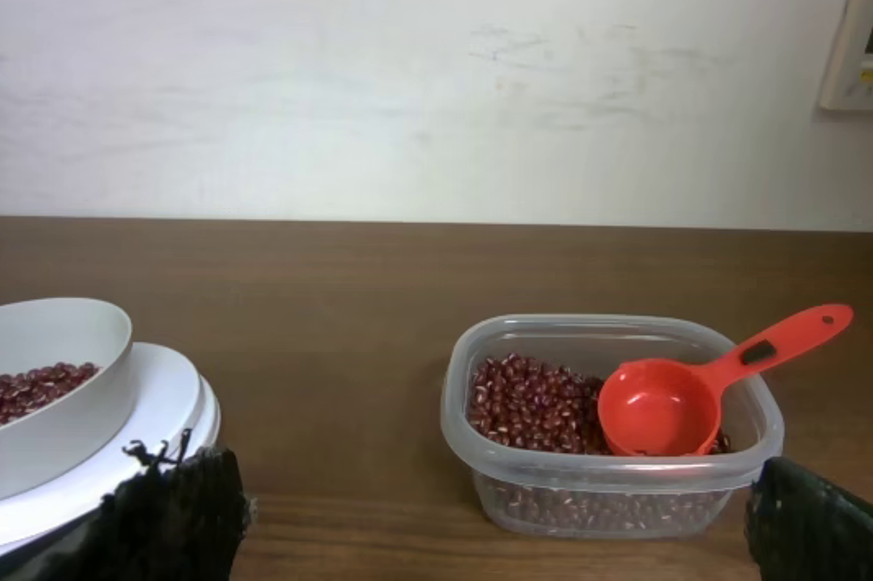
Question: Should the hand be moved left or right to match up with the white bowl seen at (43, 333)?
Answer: Left.

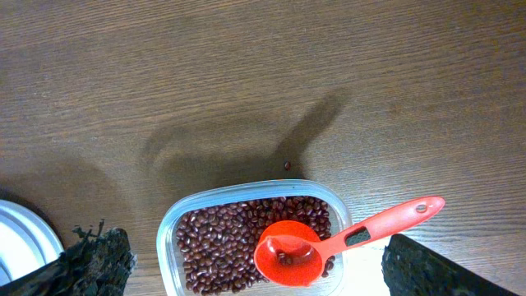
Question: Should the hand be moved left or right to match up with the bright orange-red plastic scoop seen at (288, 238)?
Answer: Right.

